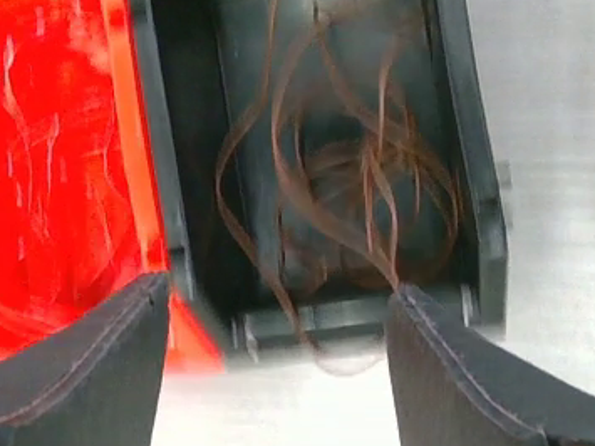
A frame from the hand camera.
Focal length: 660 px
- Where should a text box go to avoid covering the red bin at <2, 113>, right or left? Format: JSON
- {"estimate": "right"}
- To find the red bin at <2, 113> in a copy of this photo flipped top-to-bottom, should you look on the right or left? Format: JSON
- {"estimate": "left"}
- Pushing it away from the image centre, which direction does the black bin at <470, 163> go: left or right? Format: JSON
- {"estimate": "right"}
